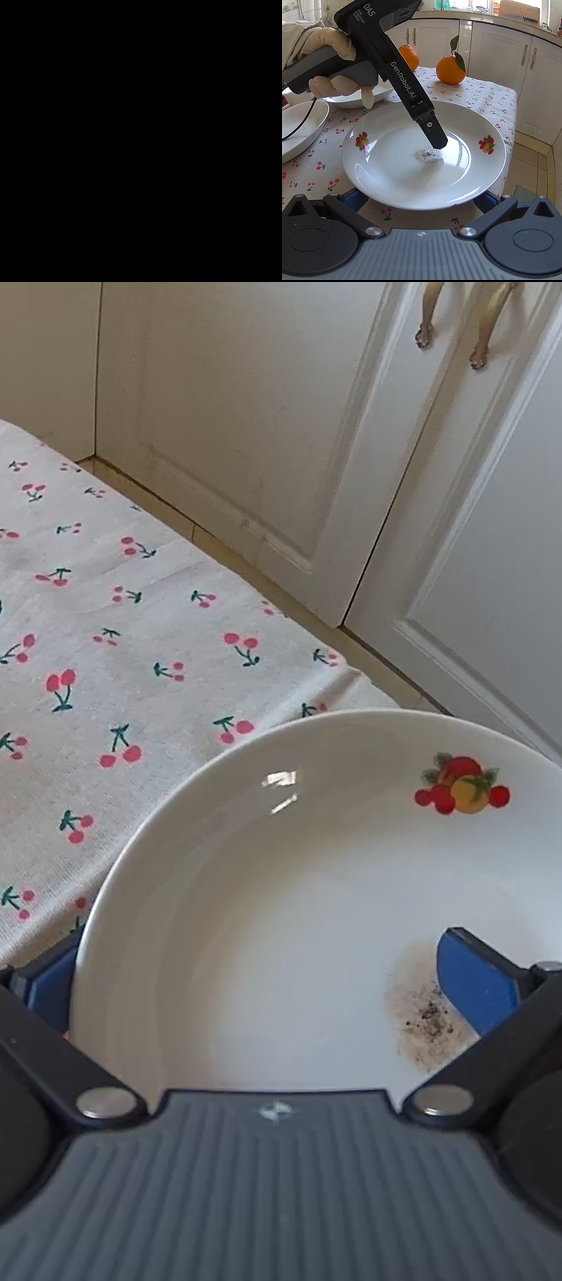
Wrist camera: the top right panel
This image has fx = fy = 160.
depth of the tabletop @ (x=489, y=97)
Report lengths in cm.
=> 35.9 cm
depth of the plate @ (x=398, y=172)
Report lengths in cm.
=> 15.5 cm
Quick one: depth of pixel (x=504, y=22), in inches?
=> 25.2 in
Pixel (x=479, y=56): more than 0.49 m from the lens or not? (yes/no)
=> yes
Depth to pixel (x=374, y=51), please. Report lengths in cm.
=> 10.9 cm
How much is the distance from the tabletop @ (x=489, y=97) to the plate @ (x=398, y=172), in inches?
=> 12.2 in
